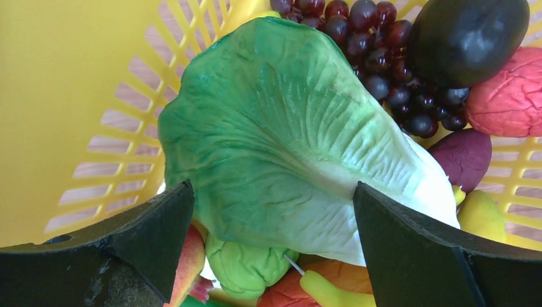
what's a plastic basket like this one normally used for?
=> it's normally used for holding or carrying things.
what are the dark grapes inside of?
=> the yellow basket
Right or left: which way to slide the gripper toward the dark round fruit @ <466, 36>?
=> Right.
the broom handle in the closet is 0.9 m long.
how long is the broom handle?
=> 0.9 m
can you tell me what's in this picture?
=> a gripper is over a yellow plastic basket full of what look like toy fruits and vegetables, with a big green leafy one, dark grapes and a shiny dark purple one.
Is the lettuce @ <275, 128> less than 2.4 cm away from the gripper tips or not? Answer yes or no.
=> No.
